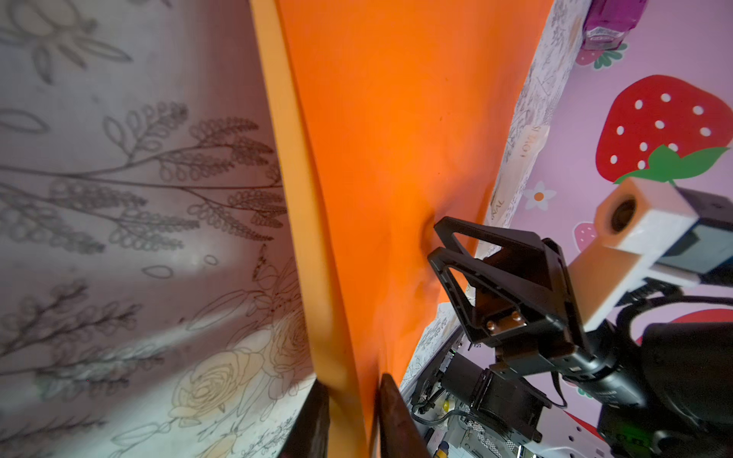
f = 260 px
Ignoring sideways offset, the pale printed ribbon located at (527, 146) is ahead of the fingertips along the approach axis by 28 centimetres.
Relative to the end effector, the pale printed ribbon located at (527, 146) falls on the right.
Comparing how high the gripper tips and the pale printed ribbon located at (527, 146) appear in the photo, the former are lower.
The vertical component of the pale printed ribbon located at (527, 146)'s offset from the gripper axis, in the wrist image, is 4 centimetres up.
